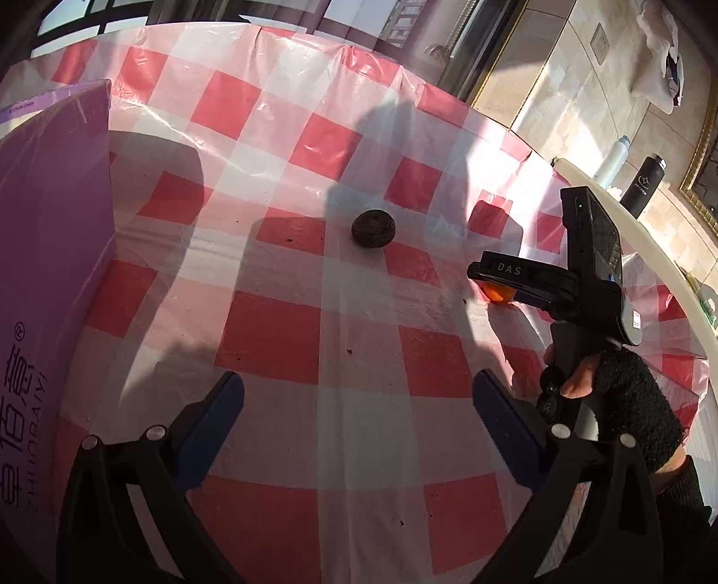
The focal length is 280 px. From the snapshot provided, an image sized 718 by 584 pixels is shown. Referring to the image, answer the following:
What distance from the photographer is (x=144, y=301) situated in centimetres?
13.0

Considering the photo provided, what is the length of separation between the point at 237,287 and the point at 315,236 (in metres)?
0.09

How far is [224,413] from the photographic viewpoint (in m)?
0.09

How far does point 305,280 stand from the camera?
0.19 m

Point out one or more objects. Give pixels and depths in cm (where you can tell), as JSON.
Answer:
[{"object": "purple box", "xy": [48, 251]}, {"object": "pale counter", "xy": [650, 233]}, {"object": "dark wrinkled round fruit", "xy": [373, 227], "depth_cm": 23.9}, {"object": "orange", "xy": [498, 294], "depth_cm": 26.4}]

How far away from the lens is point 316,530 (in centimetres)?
8.7

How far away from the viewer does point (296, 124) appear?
0.22 metres

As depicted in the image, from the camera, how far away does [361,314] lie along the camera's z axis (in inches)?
7.52

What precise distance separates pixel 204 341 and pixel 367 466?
106 millimetres

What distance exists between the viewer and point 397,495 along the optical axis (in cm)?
11.1

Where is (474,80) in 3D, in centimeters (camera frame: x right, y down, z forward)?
(22.1, -40.8, 39.0)

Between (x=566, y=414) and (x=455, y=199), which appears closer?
(x=566, y=414)

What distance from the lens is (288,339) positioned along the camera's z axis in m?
0.15

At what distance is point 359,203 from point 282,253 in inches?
4.59

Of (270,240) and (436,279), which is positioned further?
(436,279)

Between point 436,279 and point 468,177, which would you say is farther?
point 468,177

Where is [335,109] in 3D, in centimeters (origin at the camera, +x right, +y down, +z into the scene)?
(-2.1, -16.9, 21.9)

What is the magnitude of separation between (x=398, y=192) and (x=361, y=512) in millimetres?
286
